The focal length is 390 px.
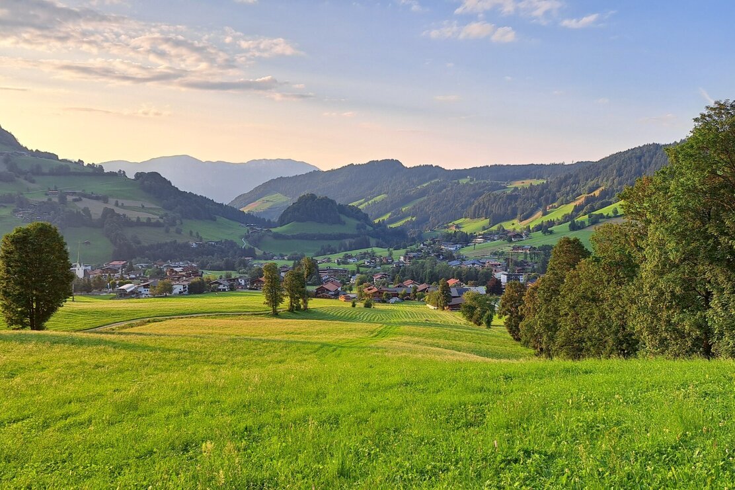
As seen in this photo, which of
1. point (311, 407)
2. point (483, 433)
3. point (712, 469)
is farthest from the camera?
point (311, 407)

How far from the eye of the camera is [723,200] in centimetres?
2406

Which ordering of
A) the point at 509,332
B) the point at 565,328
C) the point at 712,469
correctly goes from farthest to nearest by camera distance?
1. the point at 509,332
2. the point at 565,328
3. the point at 712,469

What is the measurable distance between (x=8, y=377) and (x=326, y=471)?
1652 centimetres

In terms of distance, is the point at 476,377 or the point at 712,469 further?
the point at 476,377

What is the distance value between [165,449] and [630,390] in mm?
12440

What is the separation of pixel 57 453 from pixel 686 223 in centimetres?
3241

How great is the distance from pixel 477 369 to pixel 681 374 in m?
6.64

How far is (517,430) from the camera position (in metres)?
8.80

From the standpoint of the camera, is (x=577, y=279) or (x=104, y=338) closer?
(x=104, y=338)

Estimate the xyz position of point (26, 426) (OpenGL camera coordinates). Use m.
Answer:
(-9.21, -4.90, -10.49)

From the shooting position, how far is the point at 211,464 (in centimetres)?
805

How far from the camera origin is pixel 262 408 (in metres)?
11.7

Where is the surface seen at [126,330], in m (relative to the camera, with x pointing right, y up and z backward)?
(-30.39, -10.76, -49.06)

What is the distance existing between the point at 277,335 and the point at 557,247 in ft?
118

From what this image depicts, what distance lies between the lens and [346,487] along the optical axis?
7.03 metres

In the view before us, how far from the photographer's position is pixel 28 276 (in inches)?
1534

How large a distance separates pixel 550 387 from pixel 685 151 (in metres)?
22.8

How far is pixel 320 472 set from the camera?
24.9ft

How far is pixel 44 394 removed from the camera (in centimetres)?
1345

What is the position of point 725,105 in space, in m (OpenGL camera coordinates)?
(22.92, 8.93, -24.91)

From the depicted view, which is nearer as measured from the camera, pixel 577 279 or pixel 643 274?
pixel 643 274

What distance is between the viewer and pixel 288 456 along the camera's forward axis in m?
8.23
